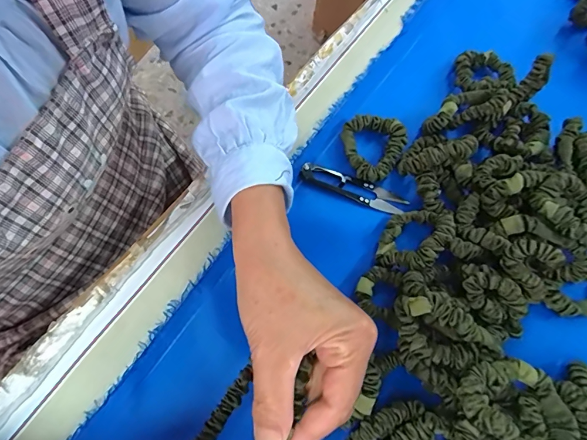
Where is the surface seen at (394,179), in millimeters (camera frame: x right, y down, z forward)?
(94, -38, 366)

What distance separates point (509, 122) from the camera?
1.258ft

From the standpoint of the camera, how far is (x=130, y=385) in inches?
11.14

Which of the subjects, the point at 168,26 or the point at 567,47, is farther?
the point at 567,47

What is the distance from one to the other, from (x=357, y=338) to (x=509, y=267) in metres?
0.152

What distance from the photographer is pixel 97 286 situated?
30.5cm

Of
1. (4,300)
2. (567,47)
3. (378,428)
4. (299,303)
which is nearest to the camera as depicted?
(299,303)

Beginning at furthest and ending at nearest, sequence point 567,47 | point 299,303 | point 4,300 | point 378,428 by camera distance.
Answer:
point 567,47
point 4,300
point 378,428
point 299,303

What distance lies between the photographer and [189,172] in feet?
1.473

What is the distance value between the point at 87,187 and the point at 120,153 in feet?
0.345

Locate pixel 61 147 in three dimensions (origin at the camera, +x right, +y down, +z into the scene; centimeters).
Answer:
(-15.5, -4.8, 24.0)

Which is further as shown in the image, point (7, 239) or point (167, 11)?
point (167, 11)

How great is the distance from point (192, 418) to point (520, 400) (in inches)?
9.03

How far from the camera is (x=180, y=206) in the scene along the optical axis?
1.104 ft

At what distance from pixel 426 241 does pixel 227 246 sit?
164mm

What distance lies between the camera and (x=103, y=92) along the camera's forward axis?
25.7 cm

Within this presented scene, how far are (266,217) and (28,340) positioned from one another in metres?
0.298

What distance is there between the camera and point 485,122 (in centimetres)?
36.9

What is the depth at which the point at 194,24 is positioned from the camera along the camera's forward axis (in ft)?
0.957

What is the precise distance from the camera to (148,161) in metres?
0.411

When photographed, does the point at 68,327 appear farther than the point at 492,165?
No

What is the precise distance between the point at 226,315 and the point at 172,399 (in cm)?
7.5

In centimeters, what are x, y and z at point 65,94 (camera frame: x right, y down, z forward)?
(-14.3, -7.9, 22.5)
